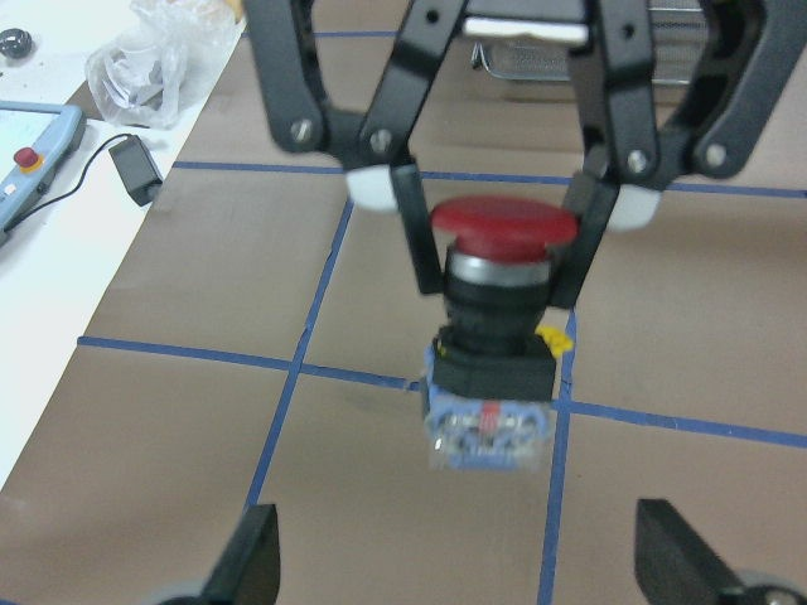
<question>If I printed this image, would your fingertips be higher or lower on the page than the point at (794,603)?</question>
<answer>In the image, the fingertips appear higher than the point at (794,603).</answer>
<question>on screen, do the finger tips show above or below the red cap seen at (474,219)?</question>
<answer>In the frame, the finger tips are below the red cap seen at (474,219).</answer>
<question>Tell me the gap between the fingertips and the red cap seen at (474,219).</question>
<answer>Distance is 9.7 cm.</answer>
